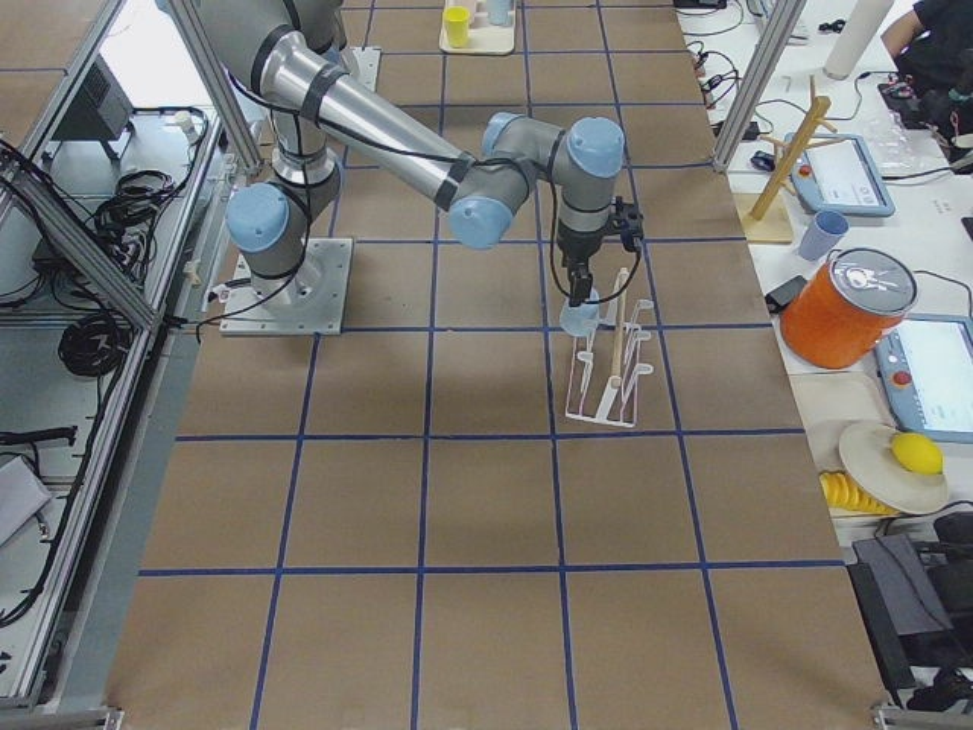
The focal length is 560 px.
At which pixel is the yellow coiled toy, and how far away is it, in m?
(839, 491), 1.041 m
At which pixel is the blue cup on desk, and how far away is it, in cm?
(827, 227), 130.7 cm
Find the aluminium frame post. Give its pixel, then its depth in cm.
(779, 29), 110.0 cm
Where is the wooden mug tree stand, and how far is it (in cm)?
(768, 207), 142.0 cm
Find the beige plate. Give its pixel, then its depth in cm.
(870, 461), 107.1 cm
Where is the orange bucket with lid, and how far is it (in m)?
(836, 311), 1.078 m
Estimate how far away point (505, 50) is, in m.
1.651
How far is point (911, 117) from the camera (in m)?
1.594
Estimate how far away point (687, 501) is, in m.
0.998
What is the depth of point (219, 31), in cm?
67.8
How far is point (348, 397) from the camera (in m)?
1.105
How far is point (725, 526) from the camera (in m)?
0.975
